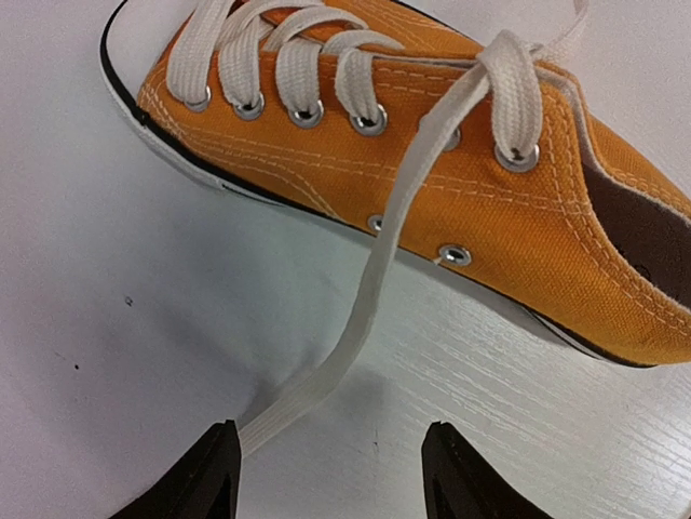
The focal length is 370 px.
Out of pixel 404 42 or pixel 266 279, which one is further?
pixel 266 279

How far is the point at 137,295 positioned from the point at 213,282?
0.038 metres

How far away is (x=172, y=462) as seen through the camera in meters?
0.139

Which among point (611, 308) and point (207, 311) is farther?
point (207, 311)

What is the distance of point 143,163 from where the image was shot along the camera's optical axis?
0.466 feet

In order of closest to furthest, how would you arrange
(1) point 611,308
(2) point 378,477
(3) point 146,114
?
(1) point 611,308 < (3) point 146,114 < (2) point 378,477

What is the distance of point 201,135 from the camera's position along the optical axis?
99 millimetres

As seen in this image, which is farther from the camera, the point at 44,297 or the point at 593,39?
the point at 44,297

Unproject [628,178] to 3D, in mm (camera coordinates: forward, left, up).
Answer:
(72, -74, 19)

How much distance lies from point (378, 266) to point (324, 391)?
52 millimetres

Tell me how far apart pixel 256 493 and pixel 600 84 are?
0.769 ft

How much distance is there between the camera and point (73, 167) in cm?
14.7

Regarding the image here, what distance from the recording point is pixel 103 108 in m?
0.146

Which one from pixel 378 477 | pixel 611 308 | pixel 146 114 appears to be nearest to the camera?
pixel 611 308

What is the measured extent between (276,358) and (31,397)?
161 mm

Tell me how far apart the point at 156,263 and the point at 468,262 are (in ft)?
0.393

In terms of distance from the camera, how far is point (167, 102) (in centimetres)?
9.6

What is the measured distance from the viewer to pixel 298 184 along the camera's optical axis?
95 mm

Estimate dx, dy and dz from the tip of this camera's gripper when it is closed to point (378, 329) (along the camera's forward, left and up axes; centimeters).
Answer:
(3.7, -1.5, 2.4)

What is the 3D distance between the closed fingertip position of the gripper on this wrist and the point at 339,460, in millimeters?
49

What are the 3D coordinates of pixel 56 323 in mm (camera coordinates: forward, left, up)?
(148, 142, -36)

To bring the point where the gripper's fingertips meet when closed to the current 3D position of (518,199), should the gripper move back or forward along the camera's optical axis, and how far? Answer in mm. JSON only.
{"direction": "back", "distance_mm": 19}

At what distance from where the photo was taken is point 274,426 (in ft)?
0.440

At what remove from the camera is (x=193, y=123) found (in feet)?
0.319

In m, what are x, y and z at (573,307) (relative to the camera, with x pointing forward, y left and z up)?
(0.080, -0.061, -0.014)

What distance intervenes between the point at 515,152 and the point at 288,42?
62 millimetres

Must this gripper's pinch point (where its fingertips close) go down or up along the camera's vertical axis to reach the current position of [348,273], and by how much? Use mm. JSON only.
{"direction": "up", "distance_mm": 45}
